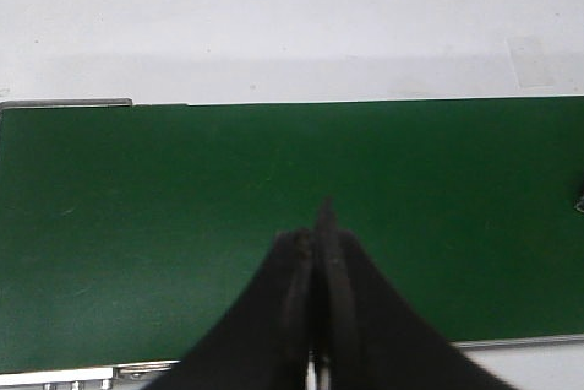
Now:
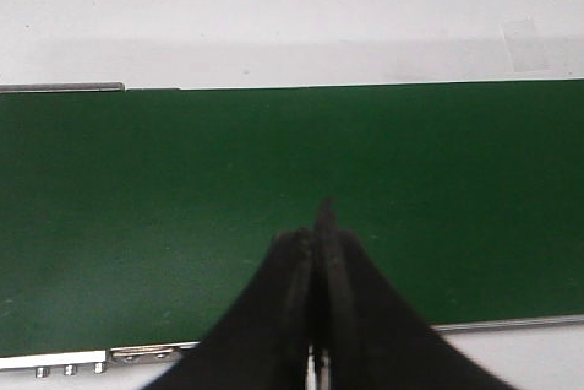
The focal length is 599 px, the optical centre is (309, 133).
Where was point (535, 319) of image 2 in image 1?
[542, 337]
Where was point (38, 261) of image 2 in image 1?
[46, 277]
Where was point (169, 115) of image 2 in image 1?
[177, 131]
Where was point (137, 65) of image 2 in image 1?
[145, 80]
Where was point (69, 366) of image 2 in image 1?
[76, 382]
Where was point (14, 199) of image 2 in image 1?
[22, 214]
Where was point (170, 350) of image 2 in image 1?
hidden
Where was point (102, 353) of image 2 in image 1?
[109, 370]
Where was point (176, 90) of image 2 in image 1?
[184, 105]
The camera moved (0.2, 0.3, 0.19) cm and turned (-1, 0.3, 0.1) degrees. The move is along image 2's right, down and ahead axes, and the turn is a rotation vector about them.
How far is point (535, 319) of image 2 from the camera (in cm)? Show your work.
Match in image 1: (542, 337)
Lens distortion: small
With the camera's turn undone = (542, 337) rotated by (1, -0.3, -0.1) degrees = (537, 325)
Shift in y = 325 − 319 = 6 px, too small to triangulate
Depth ≈ 33.6 cm
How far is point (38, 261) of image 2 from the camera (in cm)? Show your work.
Match in image 1: (46, 277)
Lens distortion: small
With the camera's turn undone = (46, 277) rotated by (1, -0.3, -0.1) degrees = (44, 267)
Shift in x = 44 − 38 = 6 px, too small to triangulate
Depth ≈ 32.5 cm
